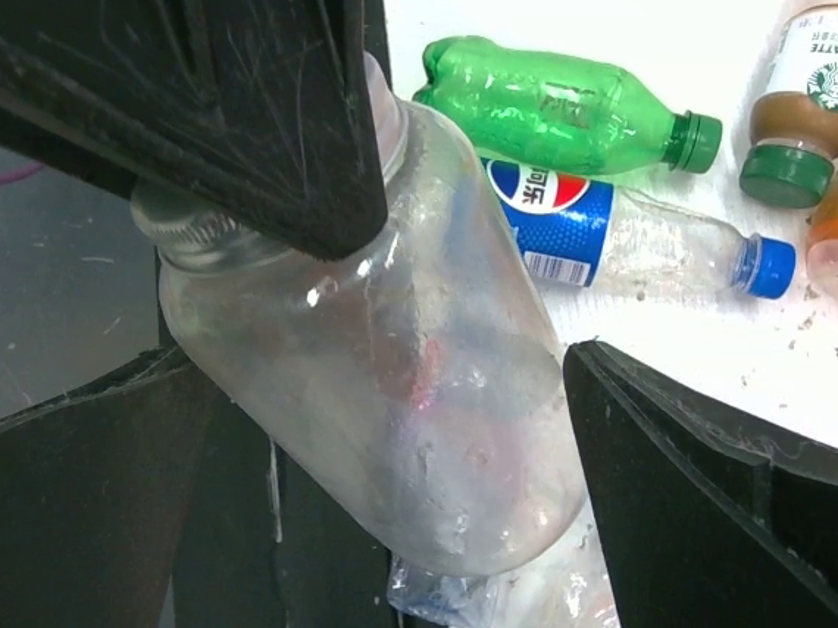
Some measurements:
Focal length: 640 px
Prompt: As seen from the camera, a string stretched from the green bottle near (550, 109) to the gripper would run in which direction, right or left?
Response: Left

Prompt: If a robot that mixes up left and right were told to grab the one on the left in this view, which of the green bottle near (550, 109) or the cap near (784, 175) would it grab?
Response: The cap

Prompt: Suppose the image were accidentally flipped left-to-right. On which side of centre would the cap near (784, 175) then be, right or left?
Response: Left

